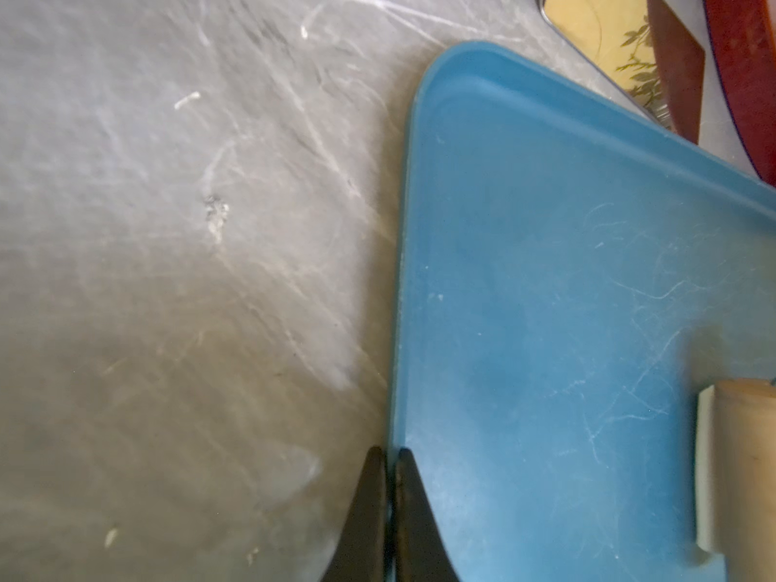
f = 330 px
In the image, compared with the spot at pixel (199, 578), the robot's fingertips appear higher.
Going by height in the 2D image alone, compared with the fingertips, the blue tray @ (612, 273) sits higher.
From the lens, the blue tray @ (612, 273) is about 15 cm away.
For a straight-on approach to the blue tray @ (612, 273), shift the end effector 10 cm to the right and 3 cm up.
